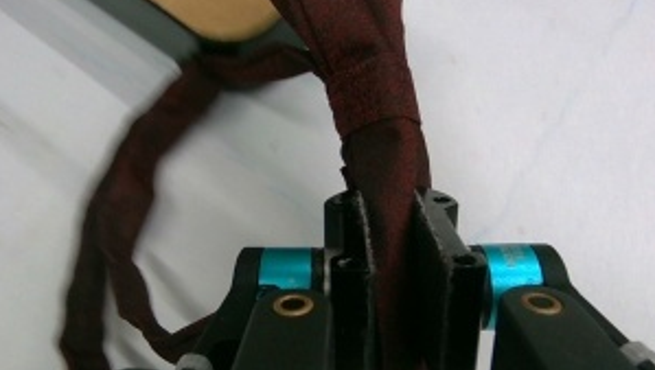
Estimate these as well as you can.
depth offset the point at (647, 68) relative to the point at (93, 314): 1.6 inches
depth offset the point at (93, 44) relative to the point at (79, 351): 1.9 inches
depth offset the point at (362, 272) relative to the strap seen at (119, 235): -3.2 inches
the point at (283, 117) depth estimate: 6.8 inches
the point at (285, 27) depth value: 6.1 inches
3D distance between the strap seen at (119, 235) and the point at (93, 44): 3.2 inches
